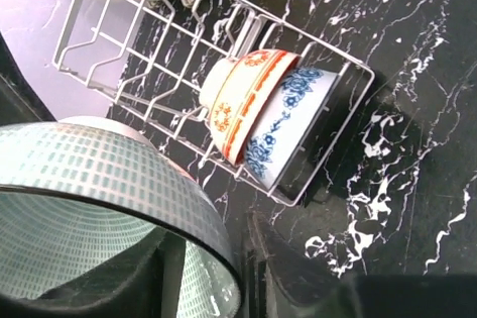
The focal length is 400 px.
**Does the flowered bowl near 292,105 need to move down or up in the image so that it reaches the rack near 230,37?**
up

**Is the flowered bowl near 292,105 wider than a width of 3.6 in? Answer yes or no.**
No

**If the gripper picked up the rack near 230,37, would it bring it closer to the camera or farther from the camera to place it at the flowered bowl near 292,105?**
closer

